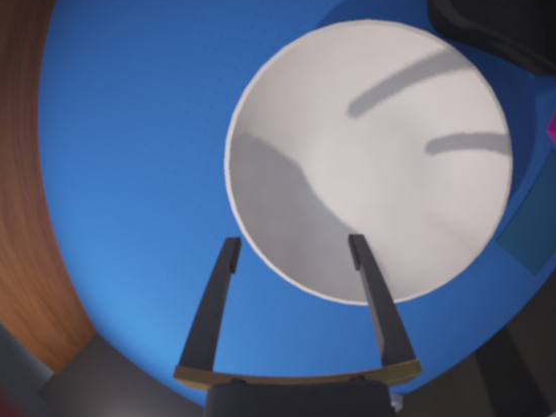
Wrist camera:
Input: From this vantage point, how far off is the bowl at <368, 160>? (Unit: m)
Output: 0.147
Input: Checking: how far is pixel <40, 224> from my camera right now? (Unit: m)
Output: 0.369
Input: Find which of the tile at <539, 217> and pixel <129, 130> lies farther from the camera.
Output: pixel <129, 130>
